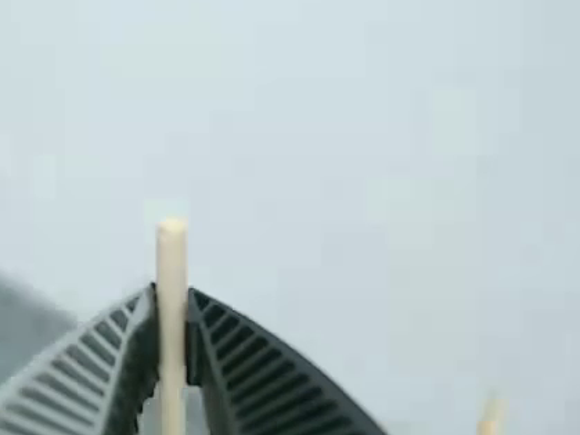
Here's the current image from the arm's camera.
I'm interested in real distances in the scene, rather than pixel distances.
| est. distance pixel 213,146 to pixel 36,190 | 15.3 centimeters |
| pixel 213,146 distance from lens | 46.8 centimeters |
| nearer item, pixel 67,398 vs pixel 98,97 | pixel 67,398 |
| range pixel 469,153 to pixel 539,112 | 5.1 centimeters |
| pixel 36,190 depth value | 49.1 centimeters |
| camera-to-pixel 316,327 distance | 50.1 centimeters |
